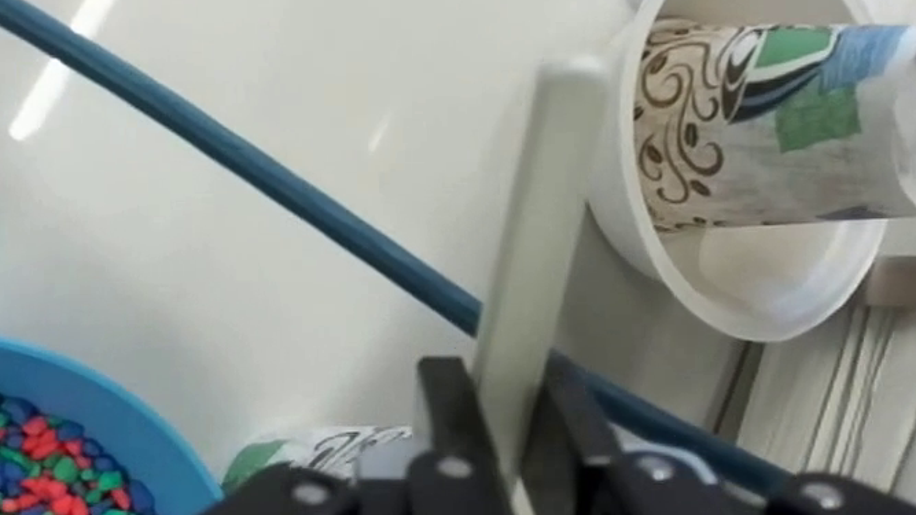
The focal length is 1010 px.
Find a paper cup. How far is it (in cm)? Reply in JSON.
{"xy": [805, 125], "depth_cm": 33.2}
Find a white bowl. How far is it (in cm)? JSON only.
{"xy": [762, 279], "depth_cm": 41.5}
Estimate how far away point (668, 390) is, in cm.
43.0
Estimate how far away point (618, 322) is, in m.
0.415
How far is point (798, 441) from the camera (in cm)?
41.8
